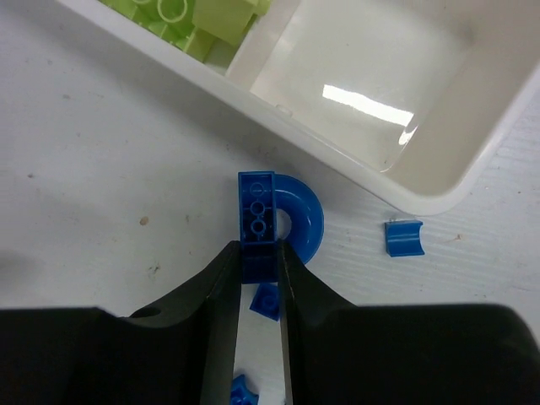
I need the actual distance from the table at pixel 101,169 to the blue arch brick at pixel 257,211, not the on-screen one. Round it.
Answer:
10 cm
Camera distance of the tray at pixel 329,160? Round it.
Answer:
10 cm
Which is at less depth: the blue arch brick at pixel 257,211 or the table at pixel 101,169?
Answer:
The blue arch brick
